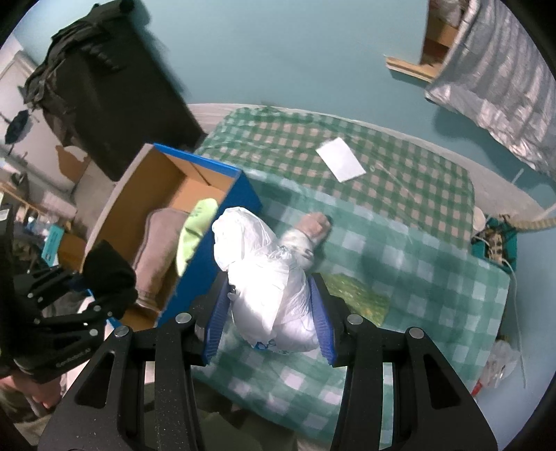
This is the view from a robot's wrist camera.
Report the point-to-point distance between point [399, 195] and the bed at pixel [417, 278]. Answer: ~19.1 in
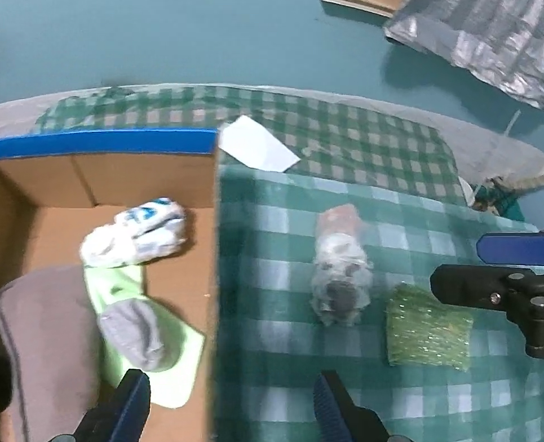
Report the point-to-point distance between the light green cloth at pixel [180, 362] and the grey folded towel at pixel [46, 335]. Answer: ~4.5 in
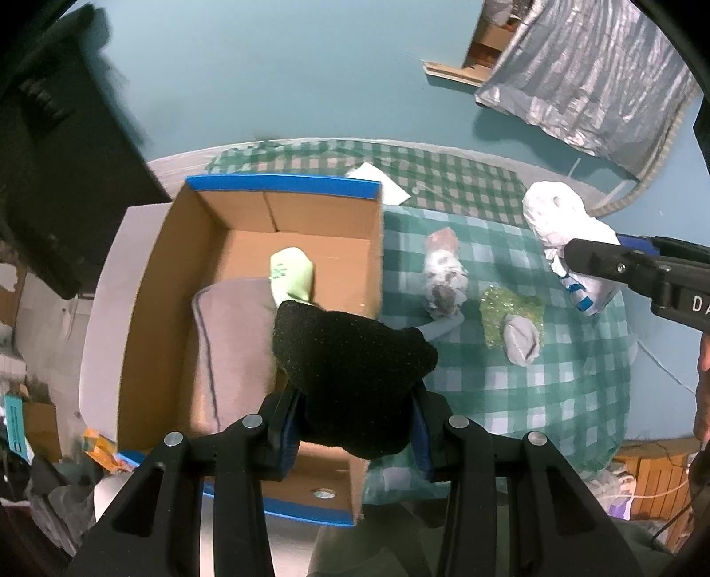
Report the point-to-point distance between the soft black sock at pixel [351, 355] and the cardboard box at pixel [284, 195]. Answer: ~9.5 in
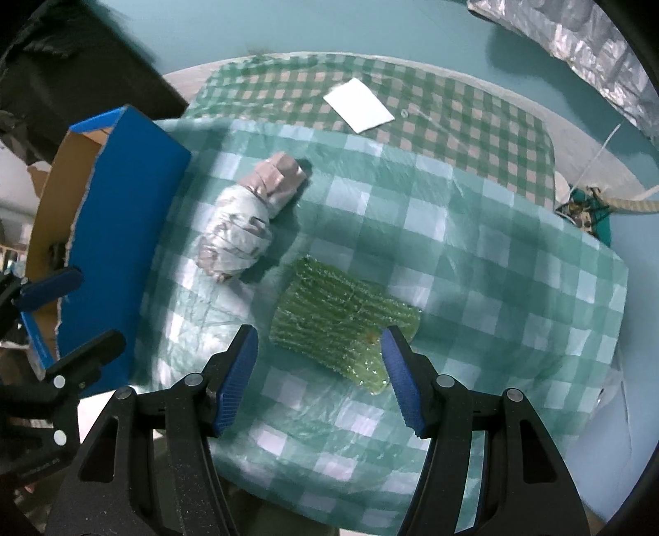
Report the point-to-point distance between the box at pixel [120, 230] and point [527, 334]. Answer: ~15.4 in
